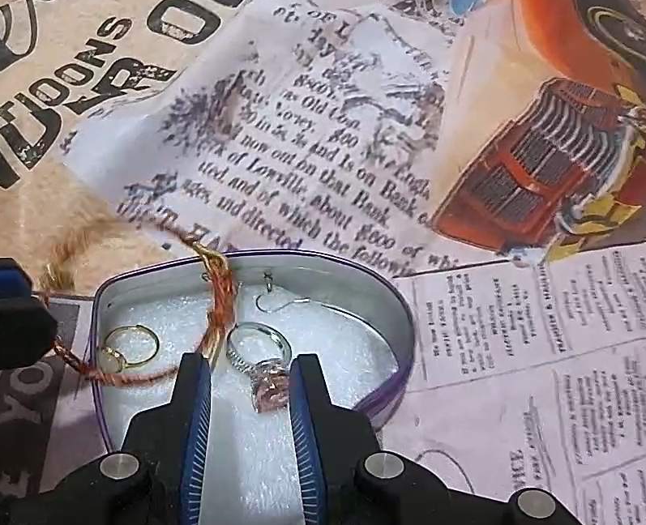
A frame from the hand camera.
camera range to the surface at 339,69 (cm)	23.4
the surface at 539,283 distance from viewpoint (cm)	19.5
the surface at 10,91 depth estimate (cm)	21.6
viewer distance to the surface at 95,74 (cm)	23.4
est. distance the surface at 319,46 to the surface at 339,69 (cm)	1.6
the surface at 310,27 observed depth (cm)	23.1
